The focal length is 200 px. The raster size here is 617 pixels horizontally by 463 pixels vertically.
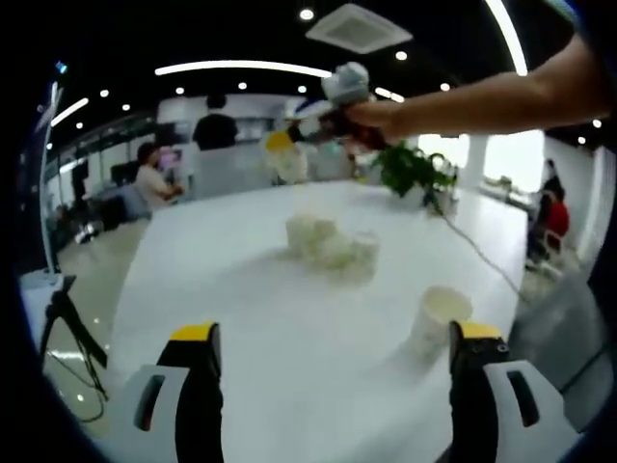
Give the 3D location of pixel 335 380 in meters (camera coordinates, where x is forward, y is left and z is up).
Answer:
(0.205, -0.008, -0.173)

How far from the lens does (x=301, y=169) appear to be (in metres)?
0.339

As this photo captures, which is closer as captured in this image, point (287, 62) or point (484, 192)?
point (484, 192)

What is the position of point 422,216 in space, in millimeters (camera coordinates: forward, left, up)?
(793, -391, 86)

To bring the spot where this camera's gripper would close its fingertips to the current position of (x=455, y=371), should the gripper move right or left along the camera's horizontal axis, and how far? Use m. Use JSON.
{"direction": "right", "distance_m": 0.062}

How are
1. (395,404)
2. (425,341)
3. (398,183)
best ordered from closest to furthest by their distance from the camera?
(395,404)
(425,341)
(398,183)

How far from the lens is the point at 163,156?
194.2cm

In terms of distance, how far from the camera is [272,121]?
447.8 cm

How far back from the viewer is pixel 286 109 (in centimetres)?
457.9

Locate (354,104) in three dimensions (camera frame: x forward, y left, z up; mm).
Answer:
(272, -40, 206)

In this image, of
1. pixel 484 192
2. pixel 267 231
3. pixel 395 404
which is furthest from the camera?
pixel 484 192

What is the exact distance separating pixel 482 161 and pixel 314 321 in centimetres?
572.5

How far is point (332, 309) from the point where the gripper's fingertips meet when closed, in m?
0.209

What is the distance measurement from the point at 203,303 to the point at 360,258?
0.294 meters

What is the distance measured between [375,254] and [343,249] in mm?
69

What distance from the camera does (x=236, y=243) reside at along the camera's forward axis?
0.512 meters

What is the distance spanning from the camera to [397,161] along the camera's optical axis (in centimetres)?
77.2

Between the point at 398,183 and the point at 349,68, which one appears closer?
the point at 349,68

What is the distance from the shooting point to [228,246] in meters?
0.494

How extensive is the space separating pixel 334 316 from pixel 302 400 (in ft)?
0.486

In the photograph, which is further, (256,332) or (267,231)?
(267,231)

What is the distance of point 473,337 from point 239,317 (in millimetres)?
310

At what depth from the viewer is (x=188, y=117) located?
10.696ft

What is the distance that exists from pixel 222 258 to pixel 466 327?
478 mm

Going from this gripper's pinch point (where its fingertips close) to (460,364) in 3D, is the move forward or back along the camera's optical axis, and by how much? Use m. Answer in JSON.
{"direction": "back", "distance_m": 0.059}

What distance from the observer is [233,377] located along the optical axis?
0.191 meters

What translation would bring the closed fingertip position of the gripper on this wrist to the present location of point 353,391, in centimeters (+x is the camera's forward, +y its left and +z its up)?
(6.7, -3.2, -13.0)
